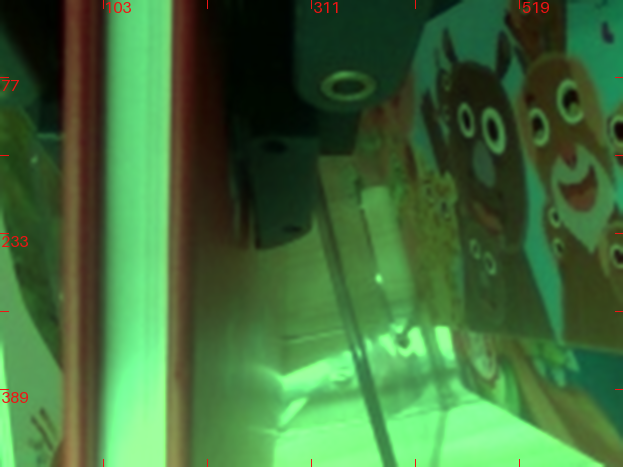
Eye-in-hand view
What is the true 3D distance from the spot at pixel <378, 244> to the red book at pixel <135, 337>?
232 mm
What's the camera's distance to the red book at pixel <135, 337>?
65 mm
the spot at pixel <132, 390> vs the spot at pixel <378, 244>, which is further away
the spot at pixel <378, 244>
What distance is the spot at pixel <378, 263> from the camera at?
293 mm
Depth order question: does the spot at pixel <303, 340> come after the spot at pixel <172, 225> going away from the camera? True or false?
true
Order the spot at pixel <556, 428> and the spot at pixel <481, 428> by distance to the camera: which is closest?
the spot at pixel <556, 428>
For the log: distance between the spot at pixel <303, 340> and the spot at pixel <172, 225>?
249 mm
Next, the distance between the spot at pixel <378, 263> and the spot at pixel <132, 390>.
232 mm
